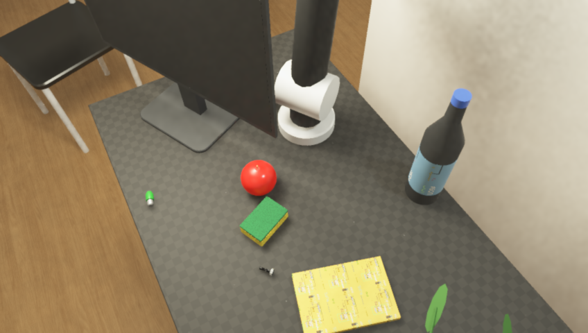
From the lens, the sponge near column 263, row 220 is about 91.3 cm away.
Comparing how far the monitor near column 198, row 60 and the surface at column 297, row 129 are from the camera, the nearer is the monitor near column 198, row 60.
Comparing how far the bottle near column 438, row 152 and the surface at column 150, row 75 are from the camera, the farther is the surface at column 150, row 75.
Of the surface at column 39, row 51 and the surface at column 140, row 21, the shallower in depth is the surface at column 140, row 21.
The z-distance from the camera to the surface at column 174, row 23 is 86.1 cm.
